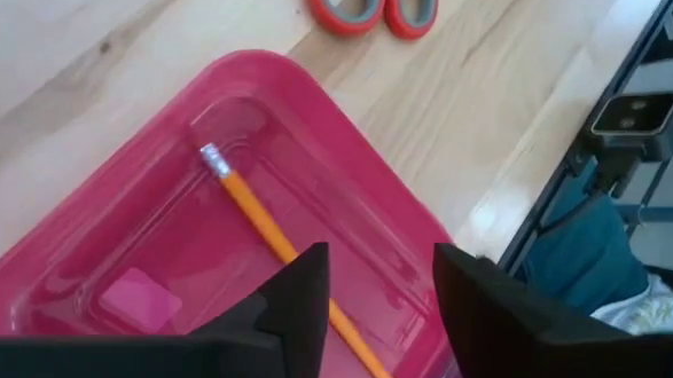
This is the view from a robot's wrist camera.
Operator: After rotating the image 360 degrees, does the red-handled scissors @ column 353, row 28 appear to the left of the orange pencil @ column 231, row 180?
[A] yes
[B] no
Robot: [B]
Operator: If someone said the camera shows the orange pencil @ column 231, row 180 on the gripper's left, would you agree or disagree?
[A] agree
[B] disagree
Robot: [A]
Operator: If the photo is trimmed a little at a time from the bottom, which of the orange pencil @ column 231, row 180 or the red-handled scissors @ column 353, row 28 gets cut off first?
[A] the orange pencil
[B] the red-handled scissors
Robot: [A]
